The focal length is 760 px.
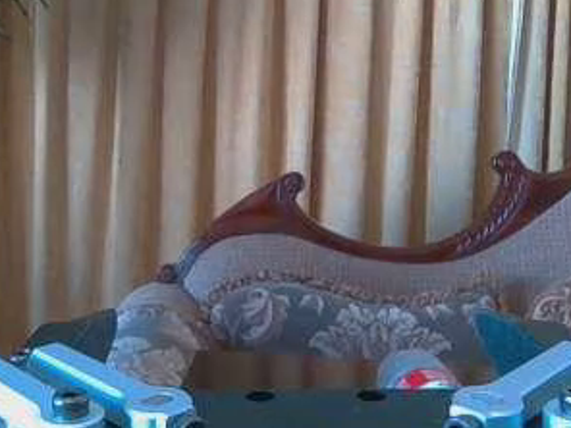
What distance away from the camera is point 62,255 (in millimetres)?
2576

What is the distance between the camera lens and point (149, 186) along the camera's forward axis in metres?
2.58

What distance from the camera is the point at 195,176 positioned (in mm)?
2554

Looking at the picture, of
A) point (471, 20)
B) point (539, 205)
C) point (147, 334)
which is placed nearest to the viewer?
point (147, 334)

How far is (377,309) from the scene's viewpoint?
1.80m

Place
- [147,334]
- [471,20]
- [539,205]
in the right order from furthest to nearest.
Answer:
[471,20], [539,205], [147,334]

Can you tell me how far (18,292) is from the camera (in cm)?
258.6

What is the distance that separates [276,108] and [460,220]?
2.316ft

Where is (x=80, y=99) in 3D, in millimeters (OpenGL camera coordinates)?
(-691, 386, -2507)

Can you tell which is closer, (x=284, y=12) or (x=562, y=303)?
(x=562, y=303)

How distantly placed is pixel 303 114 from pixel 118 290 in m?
0.86

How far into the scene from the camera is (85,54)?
97.77 inches

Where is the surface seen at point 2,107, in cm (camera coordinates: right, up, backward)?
(-95.2, 36.0, -250.3)

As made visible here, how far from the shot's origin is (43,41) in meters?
2.47

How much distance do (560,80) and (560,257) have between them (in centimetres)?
80.9

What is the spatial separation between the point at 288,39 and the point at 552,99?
0.89 m

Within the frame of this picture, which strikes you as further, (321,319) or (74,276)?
(74,276)

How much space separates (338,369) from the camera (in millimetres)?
788

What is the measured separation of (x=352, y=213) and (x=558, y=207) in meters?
0.72

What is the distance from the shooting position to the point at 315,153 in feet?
8.30

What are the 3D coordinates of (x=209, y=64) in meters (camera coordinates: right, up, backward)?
(-0.255, 0.499, -2.498)

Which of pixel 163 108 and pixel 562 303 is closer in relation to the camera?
pixel 562 303

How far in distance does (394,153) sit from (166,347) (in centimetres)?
123.5
